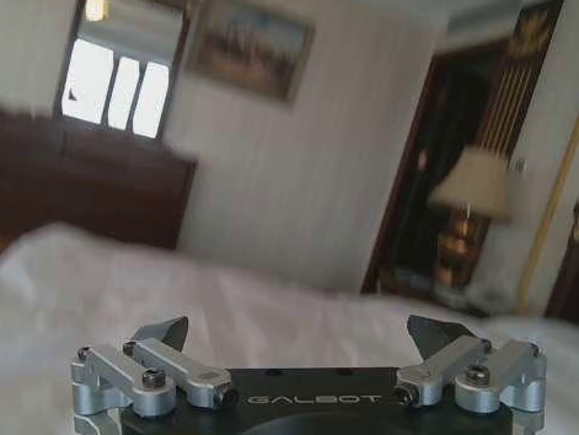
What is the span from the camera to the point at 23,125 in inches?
102.95

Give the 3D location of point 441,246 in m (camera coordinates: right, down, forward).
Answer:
(0.806, 0.152, 2.598)

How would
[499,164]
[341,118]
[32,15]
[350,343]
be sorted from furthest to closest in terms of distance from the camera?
1. [341,118]
2. [32,15]
3. [499,164]
4. [350,343]

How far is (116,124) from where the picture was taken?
10.373ft

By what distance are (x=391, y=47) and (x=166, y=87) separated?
5.544ft

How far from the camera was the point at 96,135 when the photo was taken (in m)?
2.733

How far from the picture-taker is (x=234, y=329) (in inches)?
42.27

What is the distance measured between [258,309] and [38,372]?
2.155 ft

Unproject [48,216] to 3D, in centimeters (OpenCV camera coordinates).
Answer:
(-138.5, -0.4, 273.1)

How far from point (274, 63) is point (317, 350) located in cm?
267.0

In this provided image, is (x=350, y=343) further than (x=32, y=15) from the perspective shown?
No

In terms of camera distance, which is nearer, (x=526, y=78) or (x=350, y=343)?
(x=350, y=343)

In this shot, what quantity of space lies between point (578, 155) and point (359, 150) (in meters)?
1.661

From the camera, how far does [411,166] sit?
3698mm

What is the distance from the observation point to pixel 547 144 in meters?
2.476

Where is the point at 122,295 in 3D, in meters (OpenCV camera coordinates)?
(-0.378, 0.176, 1.083)

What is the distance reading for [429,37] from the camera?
145.92 inches

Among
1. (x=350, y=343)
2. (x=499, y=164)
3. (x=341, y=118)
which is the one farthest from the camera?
(x=341, y=118)

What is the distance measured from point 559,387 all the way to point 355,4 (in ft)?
10.020

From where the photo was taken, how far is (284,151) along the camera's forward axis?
3556mm

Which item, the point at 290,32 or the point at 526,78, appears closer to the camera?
the point at 526,78

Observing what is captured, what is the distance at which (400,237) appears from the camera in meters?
3.771

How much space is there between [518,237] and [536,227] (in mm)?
119
